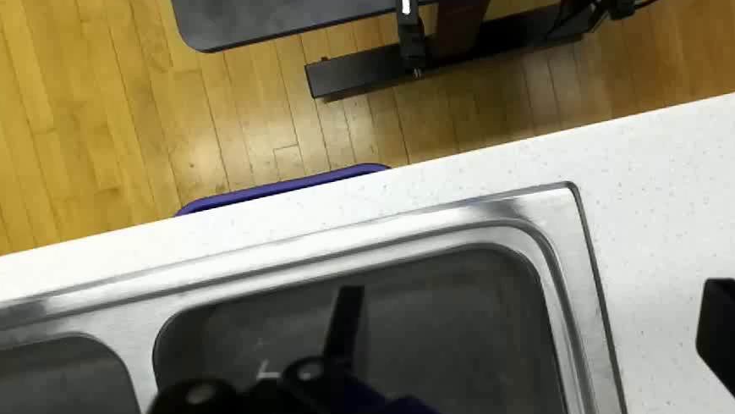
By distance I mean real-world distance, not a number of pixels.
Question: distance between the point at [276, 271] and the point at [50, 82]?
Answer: approximately 118 cm

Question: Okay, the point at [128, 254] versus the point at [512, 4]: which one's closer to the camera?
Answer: the point at [128, 254]

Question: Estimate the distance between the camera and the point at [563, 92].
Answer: approximately 141 cm

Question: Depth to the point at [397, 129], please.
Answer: approximately 143 cm

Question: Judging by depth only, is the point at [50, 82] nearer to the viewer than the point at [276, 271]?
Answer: no

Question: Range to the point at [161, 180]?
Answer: approximately 147 cm

